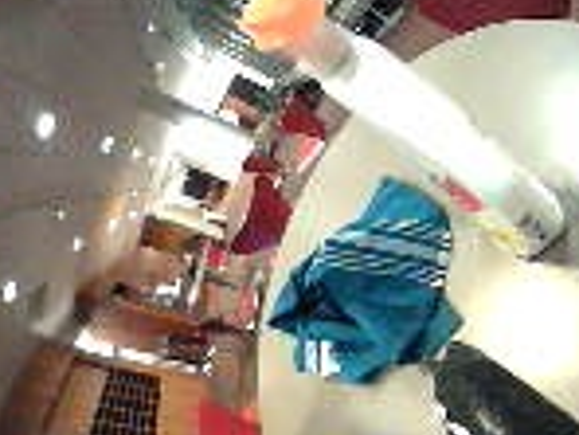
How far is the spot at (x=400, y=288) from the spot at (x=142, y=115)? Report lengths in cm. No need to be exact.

526 centimetres.

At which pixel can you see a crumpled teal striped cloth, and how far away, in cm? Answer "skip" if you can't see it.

(x=357, y=303), 34 centimetres

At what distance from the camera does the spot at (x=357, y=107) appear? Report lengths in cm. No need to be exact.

17 centimetres.

